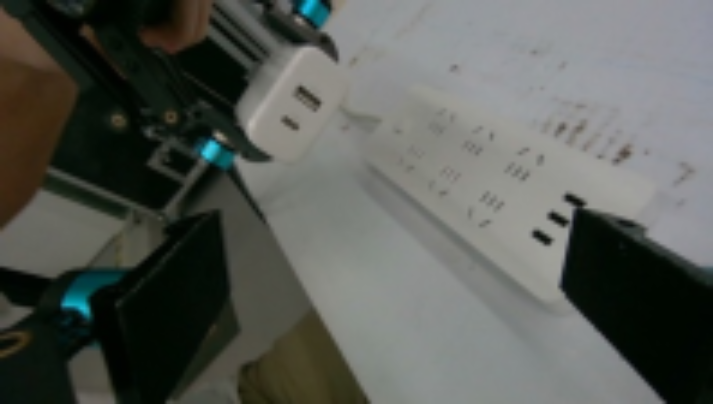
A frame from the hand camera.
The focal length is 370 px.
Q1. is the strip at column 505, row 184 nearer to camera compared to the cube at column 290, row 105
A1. no

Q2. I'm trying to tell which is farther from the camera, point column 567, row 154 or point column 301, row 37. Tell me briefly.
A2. point column 567, row 154

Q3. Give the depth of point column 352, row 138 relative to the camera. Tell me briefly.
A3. The depth is 411 mm.

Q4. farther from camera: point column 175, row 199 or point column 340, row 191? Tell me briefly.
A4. Probably point column 175, row 199.

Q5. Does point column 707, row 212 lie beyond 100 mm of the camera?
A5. yes

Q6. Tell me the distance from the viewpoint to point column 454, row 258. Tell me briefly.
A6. About 272 mm.

